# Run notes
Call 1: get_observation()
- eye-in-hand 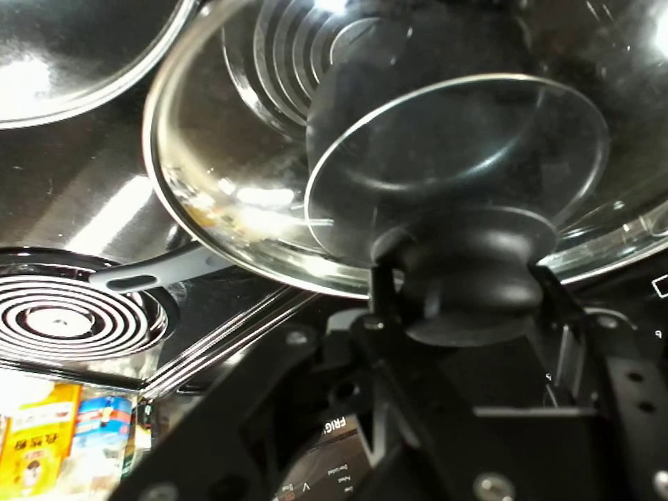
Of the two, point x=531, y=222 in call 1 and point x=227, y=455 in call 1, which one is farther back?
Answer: Point x=531, y=222 in call 1
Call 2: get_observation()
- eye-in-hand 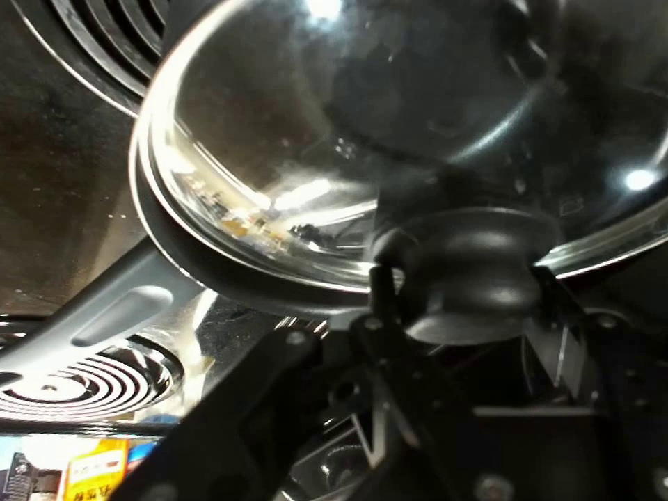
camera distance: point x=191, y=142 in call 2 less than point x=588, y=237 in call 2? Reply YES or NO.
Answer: YES
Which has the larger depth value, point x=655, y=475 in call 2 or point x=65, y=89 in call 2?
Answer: Point x=65, y=89 in call 2
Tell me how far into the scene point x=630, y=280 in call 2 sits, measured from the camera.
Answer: About 19.7 cm
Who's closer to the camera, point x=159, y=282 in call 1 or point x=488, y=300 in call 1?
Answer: Point x=488, y=300 in call 1
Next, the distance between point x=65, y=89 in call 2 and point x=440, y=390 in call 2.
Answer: About 23.7 cm
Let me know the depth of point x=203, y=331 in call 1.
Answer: About 64.7 cm
